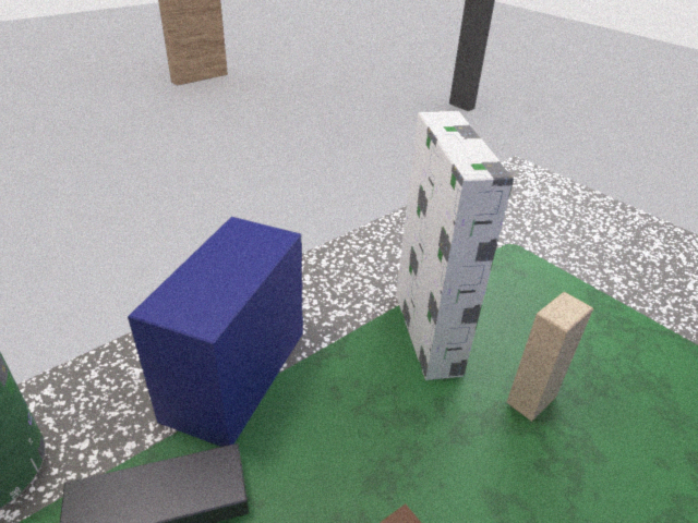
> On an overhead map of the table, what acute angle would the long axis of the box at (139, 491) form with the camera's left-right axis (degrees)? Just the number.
17
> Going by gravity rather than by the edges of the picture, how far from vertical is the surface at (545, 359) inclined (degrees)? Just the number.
0
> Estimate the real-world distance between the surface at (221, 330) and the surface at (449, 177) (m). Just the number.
0.15
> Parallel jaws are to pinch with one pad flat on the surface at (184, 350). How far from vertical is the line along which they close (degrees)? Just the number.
90
